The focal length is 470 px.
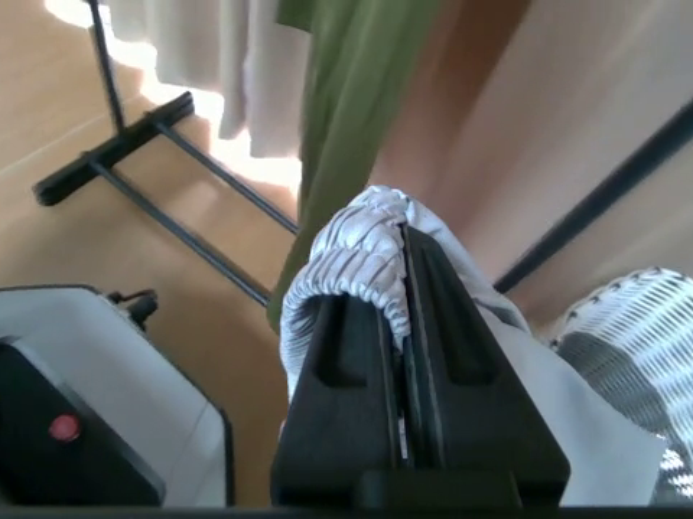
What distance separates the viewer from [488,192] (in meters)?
0.742

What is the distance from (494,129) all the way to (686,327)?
0.343m

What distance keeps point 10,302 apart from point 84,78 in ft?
1.983

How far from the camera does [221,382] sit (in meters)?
0.777

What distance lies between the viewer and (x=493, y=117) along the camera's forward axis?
24.06 inches

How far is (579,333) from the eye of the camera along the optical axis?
623mm

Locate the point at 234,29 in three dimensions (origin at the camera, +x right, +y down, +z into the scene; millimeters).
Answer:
(-187, -385, 781)

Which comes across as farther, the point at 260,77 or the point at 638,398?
the point at 260,77

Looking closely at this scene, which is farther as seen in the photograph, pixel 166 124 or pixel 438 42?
pixel 166 124

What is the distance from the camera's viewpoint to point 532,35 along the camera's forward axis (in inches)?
20.13

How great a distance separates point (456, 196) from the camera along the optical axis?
0.770 m

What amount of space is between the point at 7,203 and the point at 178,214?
0.294m

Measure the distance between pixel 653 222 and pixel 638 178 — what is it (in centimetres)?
25.6

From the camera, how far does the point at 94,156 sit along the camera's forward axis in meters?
0.899

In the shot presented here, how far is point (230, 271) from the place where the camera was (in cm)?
84.8

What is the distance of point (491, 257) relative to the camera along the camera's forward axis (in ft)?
2.692

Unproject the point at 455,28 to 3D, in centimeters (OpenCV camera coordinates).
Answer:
(14.0, -29.6, 59.1)

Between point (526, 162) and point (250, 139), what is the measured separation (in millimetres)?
547

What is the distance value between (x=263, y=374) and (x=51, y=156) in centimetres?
58.2

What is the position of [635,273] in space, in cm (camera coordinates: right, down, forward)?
(38.9, 1.9, 61.5)

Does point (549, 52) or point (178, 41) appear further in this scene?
point (178, 41)
